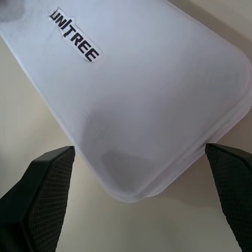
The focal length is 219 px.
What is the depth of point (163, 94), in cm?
9.7
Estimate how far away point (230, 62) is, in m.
0.09
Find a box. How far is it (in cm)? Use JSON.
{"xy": [127, 94], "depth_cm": 10.4}
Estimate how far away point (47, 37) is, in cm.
13.8
